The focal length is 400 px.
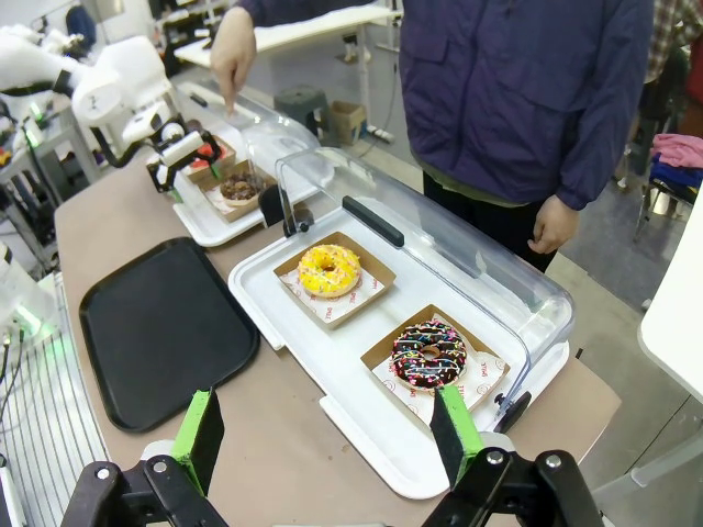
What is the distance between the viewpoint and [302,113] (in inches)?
78.29

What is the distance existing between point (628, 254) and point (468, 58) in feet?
4.867

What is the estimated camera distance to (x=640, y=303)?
130.9 cm

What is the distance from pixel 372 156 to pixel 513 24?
75.20 inches

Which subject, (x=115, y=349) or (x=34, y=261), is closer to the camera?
(x=115, y=349)

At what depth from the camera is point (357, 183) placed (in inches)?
21.15

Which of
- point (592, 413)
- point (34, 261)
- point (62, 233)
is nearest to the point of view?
point (592, 413)

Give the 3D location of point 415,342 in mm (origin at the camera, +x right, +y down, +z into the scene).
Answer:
(88, 82, 491)

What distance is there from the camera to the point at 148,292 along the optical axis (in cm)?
64.1

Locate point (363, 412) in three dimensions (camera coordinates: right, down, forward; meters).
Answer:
(0.021, 0.165, 0.465)

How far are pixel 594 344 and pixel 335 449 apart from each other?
124.5 cm

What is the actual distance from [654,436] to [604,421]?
999mm

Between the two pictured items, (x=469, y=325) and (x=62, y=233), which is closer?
(x=469, y=325)

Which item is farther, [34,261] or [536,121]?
[34,261]

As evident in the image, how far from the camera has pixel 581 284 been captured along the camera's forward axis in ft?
4.767

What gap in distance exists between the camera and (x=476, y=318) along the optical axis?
0.515 metres

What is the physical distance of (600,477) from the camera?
0.977m

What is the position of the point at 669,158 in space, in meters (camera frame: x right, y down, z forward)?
(1.138, -0.413, 1.033)

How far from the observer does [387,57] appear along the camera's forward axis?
2.424 m

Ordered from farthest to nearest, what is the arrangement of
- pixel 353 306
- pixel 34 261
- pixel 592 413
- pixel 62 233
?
pixel 34 261, pixel 62 233, pixel 353 306, pixel 592 413

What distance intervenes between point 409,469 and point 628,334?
1.314 metres

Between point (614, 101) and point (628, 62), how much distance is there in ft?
0.195

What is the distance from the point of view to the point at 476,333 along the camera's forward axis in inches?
19.73
